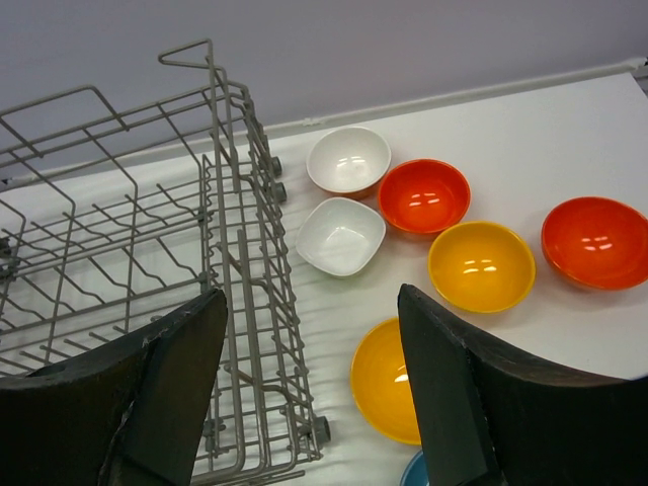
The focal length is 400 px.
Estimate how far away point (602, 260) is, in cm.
43.8
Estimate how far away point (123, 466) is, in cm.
7.5
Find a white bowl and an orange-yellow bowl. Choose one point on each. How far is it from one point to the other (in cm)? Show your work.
White bowl: at (340, 235), depth ≈ 53.1 cm
Orange-yellow bowl: at (381, 390), depth ≈ 41.5 cm
Gap in the image plane ≈ 16.9 cm
Depth gap = 53.1 - 41.5 = 11.6 cm
Total distance = √(gap in the image plane² + depth gap²) = √(16.9² + 11.6²) = 20.5 cm
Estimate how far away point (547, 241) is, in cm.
43.6
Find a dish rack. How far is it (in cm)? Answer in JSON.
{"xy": [111, 240], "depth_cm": 58.2}
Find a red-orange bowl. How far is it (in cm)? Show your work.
Pixel: (594, 237)
Edge pixels: (594, 196), (594, 288)
Size in pixels = 288 - 196 = 92 px
Physical size ≈ 10.3 cm
Depth = focal length × physical size / size in pixels = 400 × 10.3 / 92 = 44.8 cm
